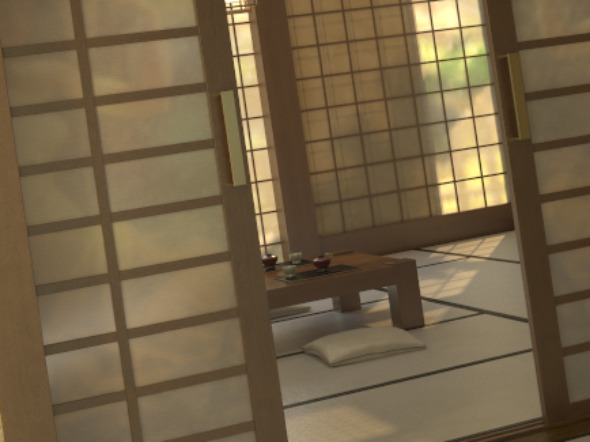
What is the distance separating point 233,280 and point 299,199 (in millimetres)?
5518

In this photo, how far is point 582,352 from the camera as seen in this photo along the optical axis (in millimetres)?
4296

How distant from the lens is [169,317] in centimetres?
380

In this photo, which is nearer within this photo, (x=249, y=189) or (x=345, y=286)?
(x=249, y=189)

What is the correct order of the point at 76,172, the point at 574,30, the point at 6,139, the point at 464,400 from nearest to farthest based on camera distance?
the point at 6,139 < the point at 76,172 < the point at 574,30 < the point at 464,400

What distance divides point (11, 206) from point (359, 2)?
21.3 feet

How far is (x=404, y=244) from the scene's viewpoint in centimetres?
972

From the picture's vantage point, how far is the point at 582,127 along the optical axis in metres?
4.27

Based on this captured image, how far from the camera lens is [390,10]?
381 inches

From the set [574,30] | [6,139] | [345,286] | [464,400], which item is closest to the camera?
[6,139]

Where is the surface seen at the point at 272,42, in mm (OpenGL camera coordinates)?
(-174, 1378, -9255)

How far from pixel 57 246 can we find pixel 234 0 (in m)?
3.28

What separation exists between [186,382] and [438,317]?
2948 mm

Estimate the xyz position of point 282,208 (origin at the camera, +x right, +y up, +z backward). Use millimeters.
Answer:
(-99, 98, -9358)

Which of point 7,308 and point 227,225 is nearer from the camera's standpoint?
point 7,308

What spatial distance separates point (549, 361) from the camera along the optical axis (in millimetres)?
4240

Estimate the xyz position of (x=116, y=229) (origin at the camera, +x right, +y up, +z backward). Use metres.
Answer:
(-0.55, -0.02, -3.73)

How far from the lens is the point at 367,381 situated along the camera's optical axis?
17.4 ft

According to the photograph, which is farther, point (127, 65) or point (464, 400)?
point (464, 400)

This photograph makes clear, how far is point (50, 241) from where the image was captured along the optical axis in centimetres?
367

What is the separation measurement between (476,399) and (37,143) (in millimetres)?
2041

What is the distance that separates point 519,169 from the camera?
4.18 metres

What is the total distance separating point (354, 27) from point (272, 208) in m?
1.59
